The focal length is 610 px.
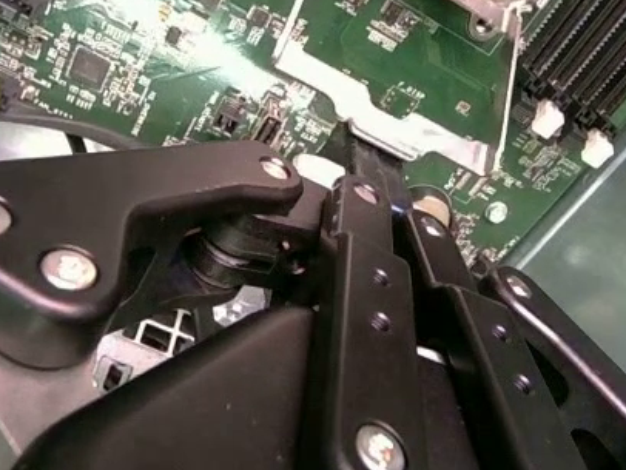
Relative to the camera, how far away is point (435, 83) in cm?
19.3

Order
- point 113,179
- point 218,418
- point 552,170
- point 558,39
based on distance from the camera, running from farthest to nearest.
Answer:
point 552,170 → point 558,39 → point 113,179 → point 218,418

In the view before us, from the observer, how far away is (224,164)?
4.34 inches

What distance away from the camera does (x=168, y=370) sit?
0.073 metres

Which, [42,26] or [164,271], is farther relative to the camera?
[42,26]

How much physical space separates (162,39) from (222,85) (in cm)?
2.3

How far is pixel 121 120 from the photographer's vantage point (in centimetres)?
20.2

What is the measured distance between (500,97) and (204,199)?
130 millimetres

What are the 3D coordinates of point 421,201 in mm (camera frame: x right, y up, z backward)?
(37, 12, -210)

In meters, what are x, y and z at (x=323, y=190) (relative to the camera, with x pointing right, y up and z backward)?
(0.002, 0.010, -0.135)

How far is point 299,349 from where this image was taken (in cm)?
8.6

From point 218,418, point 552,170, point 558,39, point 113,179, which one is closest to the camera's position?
point 218,418

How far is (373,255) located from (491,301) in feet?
0.076

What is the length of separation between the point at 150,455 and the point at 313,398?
0.81 inches

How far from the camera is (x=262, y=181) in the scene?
112 millimetres

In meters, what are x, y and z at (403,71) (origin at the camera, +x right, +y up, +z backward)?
(0.029, 0.052, -0.191)

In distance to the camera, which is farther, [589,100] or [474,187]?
[474,187]

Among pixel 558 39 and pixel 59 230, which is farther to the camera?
pixel 558 39

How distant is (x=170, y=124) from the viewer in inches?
7.97

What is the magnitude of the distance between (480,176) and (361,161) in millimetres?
78

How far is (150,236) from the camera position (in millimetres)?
94

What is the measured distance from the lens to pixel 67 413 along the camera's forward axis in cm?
6.9

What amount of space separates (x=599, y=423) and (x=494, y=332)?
0.026m
